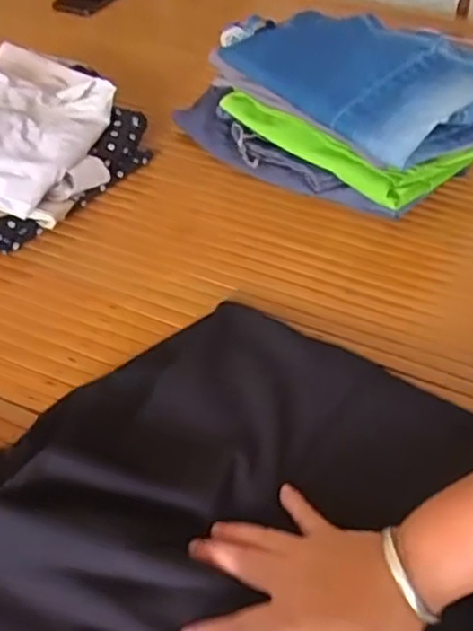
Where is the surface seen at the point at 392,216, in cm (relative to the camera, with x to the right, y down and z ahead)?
(16.7, -10.1, 72.3)

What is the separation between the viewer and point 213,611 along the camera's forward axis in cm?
40.0

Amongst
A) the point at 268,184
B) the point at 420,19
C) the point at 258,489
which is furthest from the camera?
the point at 420,19

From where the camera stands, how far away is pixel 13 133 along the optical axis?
721 millimetres

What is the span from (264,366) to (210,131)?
1.263 ft

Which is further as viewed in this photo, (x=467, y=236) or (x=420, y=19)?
(x=420, y=19)

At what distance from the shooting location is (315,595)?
371 mm

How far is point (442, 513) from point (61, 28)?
1.03 meters

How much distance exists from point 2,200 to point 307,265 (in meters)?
0.31

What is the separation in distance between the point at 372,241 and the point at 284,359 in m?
0.23

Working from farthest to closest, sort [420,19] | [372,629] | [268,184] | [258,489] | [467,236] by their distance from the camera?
[420,19] > [268,184] > [467,236] > [258,489] > [372,629]

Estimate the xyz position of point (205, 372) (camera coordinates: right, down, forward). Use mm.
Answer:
(-24, 49, 546)

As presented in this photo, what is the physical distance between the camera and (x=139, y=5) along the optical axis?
3.784ft

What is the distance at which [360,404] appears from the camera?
0.50 meters

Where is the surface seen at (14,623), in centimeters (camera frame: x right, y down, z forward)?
(-14.1, 19.7, 41.6)

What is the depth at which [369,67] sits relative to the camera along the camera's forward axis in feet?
2.40

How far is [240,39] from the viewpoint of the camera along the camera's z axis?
0.82 m

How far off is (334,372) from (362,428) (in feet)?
0.17

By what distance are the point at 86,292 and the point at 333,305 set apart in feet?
0.77

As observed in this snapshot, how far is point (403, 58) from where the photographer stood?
74.2 cm

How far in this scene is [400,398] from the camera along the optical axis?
49.3 centimetres

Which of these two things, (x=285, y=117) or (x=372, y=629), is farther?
(x=285, y=117)

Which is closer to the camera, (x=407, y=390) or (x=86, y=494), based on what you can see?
(x=86, y=494)
